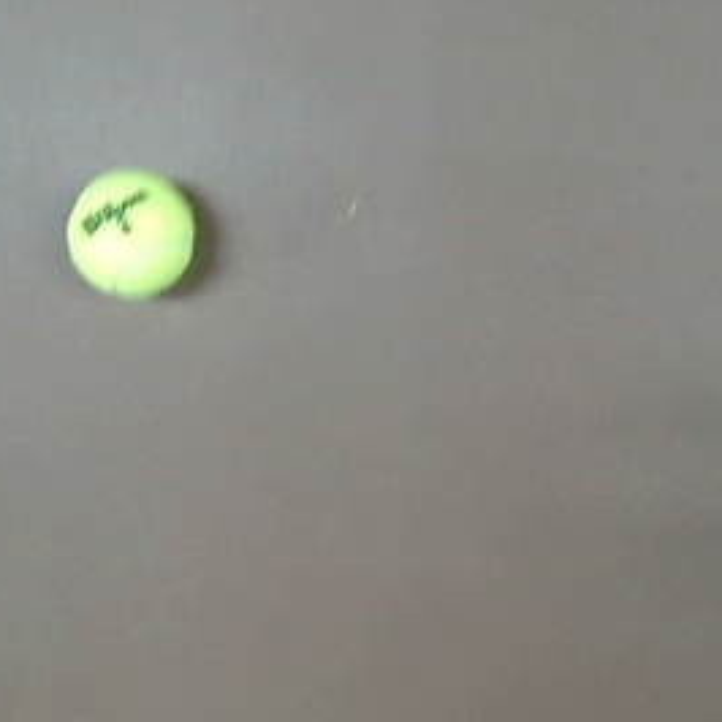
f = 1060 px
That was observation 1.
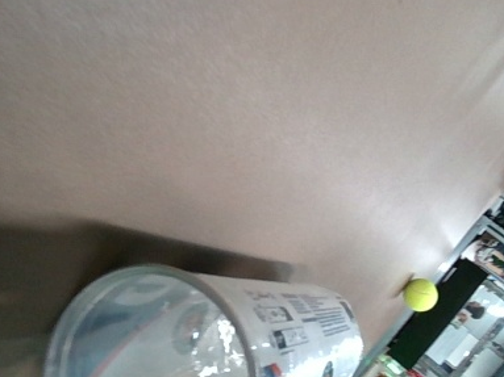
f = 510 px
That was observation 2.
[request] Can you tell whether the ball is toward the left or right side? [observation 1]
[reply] left
